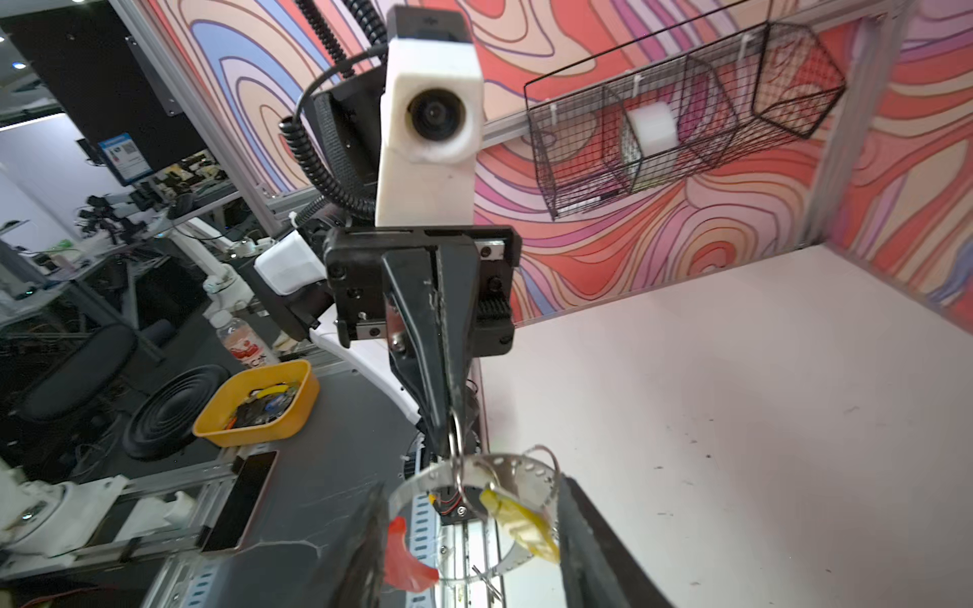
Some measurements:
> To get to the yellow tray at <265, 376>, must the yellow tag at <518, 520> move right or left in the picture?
Left
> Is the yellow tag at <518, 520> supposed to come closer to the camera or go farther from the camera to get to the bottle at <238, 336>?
Farther
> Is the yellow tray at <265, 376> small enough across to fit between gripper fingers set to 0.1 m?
No
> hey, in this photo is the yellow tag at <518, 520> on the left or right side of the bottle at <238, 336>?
Right
